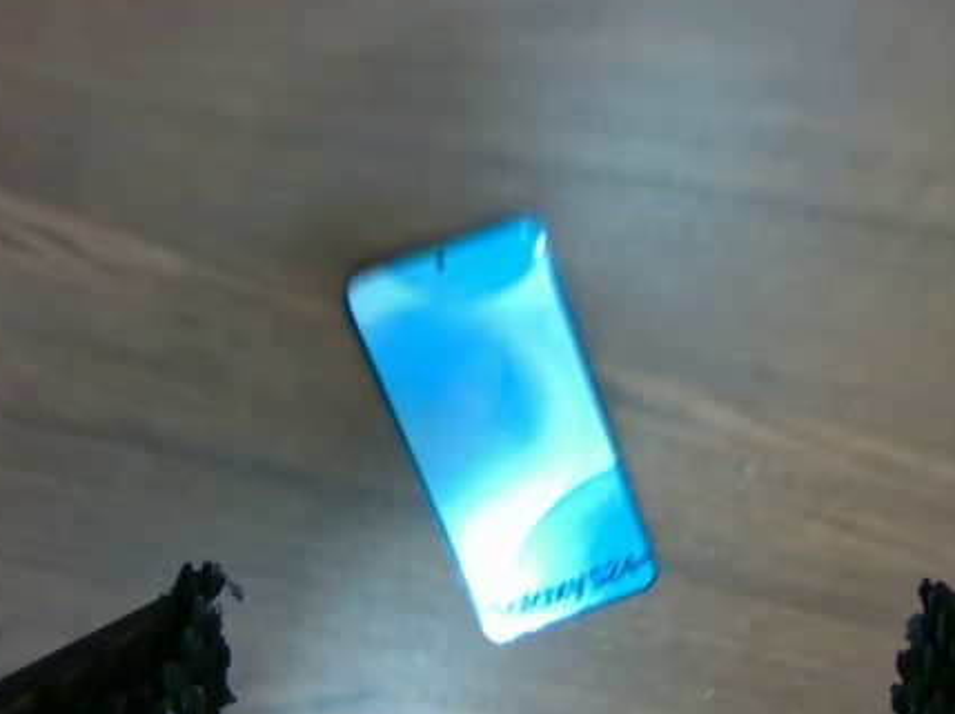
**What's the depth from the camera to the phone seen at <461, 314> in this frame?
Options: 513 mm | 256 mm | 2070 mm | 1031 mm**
256 mm

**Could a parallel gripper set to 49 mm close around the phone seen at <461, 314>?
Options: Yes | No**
No

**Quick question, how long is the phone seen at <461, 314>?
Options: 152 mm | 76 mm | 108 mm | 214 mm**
152 mm

